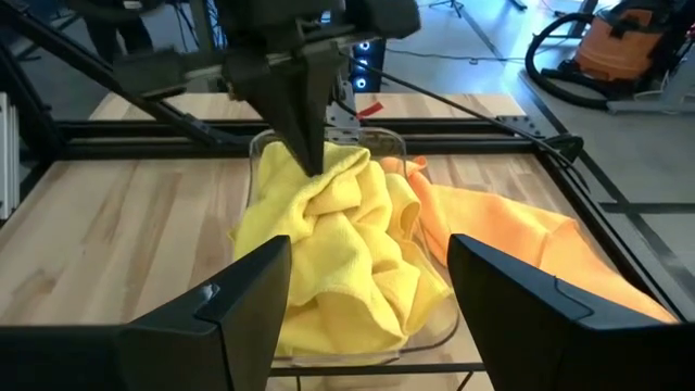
<question>To put the orange towel at x=532, y=232 where the yellow towel at x=367, y=287 is, should it go right or left in the photo?</question>
<answer>left</answer>
<question>How does the yellow towel at x=367, y=287 compare with the orange towel at x=532, y=232 in distance from the camera? Answer farther or closer.</question>
<answer>closer</answer>
<question>In the camera frame, which vertical direction should the end effector take to reach the yellow towel at x=367, y=287: down or up?</question>
<answer>down</answer>
